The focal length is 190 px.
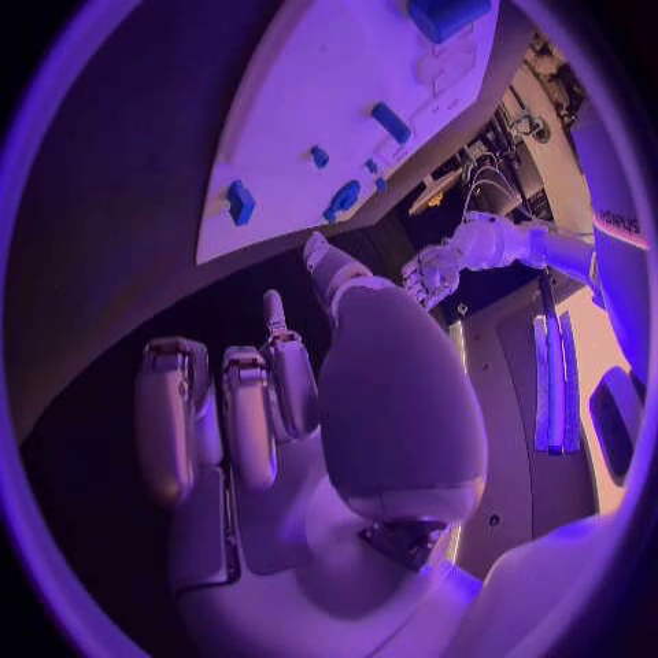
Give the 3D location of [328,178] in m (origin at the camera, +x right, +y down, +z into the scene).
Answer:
(0.006, -0.156, 0.211)

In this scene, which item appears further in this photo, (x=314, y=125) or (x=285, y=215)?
(x=285, y=215)

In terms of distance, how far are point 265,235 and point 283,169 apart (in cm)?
11.1

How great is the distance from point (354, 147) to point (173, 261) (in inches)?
8.58

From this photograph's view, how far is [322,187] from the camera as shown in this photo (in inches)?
8.76

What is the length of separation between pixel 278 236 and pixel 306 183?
101mm

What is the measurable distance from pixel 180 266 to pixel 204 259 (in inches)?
1.12

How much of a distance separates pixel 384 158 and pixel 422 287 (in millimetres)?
244

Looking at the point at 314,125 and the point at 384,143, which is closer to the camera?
the point at 314,125

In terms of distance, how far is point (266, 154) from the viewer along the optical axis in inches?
4.20

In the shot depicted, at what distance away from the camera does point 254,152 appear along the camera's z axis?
98 millimetres

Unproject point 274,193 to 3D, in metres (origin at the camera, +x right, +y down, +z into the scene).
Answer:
(-0.051, -0.111, 0.167)

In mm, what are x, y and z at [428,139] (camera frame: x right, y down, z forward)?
(203, -295, 252)

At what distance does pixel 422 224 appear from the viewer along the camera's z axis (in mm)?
2110

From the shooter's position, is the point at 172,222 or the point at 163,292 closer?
the point at 172,222

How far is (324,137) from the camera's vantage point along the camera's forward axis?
12.7 centimetres

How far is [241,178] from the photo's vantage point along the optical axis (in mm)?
118

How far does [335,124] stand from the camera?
0.117 meters

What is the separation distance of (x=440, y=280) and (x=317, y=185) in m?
0.318

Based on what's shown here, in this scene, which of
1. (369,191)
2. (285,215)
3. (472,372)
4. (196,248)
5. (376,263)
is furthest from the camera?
(472,372)

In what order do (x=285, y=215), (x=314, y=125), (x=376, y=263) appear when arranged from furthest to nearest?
(x=376, y=263) → (x=285, y=215) → (x=314, y=125)

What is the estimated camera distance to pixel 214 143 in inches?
3.27

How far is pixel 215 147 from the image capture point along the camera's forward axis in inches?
3.40
